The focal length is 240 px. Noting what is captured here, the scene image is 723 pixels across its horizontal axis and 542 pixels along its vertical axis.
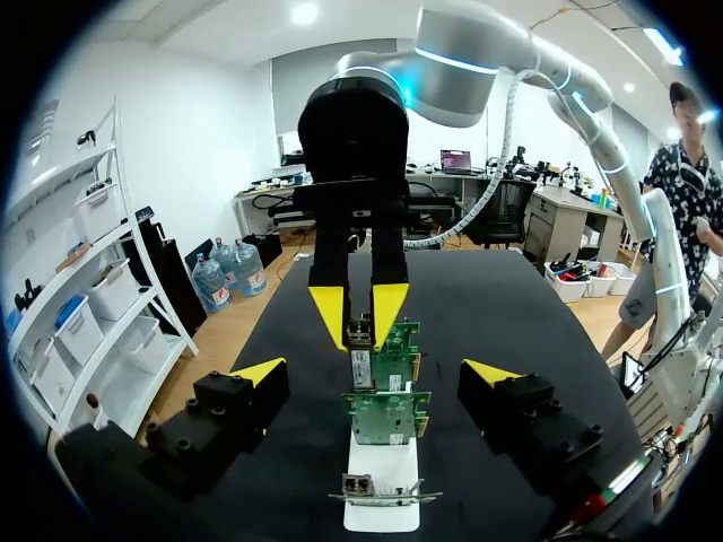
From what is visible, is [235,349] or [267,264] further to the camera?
[267,264]

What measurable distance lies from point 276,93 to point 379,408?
3726 mm

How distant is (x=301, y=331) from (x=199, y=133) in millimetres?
2488

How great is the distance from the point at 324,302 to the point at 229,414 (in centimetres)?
10.6

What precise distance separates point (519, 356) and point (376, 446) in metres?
0.271

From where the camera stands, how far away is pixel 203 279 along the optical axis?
5.083 feet

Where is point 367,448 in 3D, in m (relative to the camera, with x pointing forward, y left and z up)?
(0.227, 0.006, -0.204)

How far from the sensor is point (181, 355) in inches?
48.81

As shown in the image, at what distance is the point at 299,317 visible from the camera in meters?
0.462

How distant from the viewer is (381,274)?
0.161m

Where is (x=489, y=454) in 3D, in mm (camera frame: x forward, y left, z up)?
(205, -145, -220)

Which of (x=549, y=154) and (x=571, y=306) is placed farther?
(x=549, y=154)

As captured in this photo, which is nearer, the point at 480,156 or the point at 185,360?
the point at 185,360

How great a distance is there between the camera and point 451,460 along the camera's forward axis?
0.210 meters

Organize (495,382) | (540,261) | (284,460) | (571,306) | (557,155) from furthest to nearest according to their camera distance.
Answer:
1. (557,155)
2. (540,261)
3. (571,306)
4. (284,460)
5. (495,382)

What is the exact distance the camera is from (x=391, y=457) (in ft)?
0.708

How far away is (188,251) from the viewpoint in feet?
5.679

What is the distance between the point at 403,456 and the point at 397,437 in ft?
0.164

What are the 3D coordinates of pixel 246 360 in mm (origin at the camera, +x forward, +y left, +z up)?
(363, 224, -151)

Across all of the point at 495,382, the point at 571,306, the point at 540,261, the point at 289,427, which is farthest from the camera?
the point at 540,261

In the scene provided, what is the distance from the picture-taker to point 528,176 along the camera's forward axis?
1586mm

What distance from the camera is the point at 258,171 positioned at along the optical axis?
108.17 inches

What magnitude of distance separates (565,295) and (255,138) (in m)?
3.859
